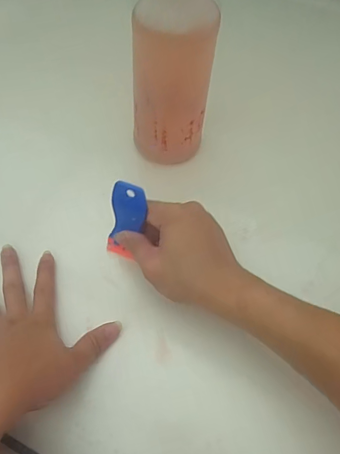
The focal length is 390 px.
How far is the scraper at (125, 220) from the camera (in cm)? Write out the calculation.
Edges: (130, 183), (124, 257)
Physical size ≈ 7.4 cm
Size in the image = sqrt((130 - 124)^2 + (257 - 183)^2) = 74 px
Depth = focal length * physical size / size in the image = 390 * 7.4 / 74 = 39.0 cm
